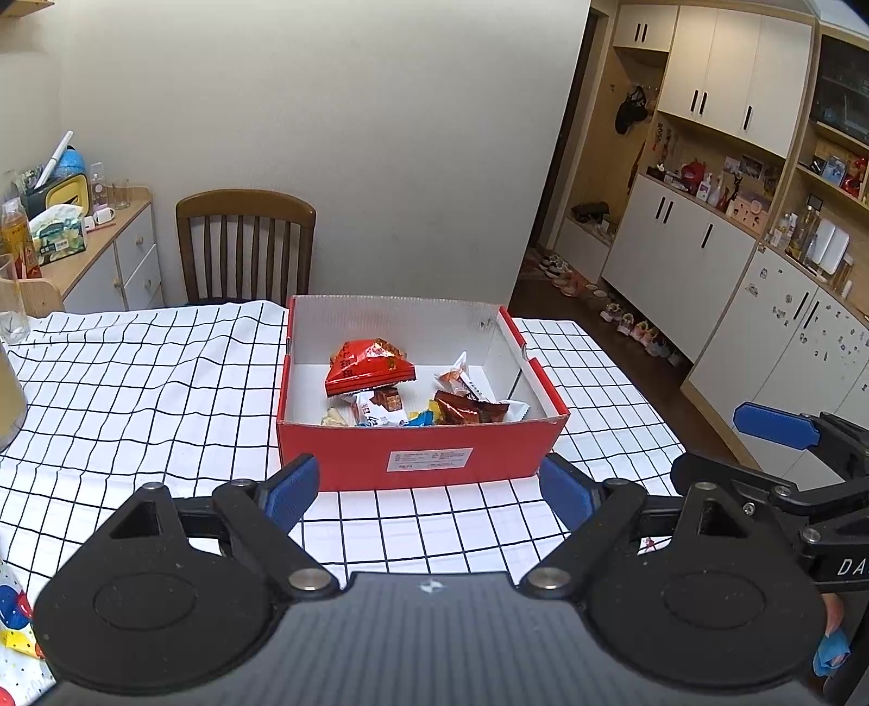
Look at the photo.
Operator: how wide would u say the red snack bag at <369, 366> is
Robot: 5.8 centimeters.
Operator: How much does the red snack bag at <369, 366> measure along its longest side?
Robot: 8.5 centimeters.
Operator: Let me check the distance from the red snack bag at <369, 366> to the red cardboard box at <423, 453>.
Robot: 13.9 centimeters.
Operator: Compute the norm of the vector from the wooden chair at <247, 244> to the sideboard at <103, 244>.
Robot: 48.8 centimeters.
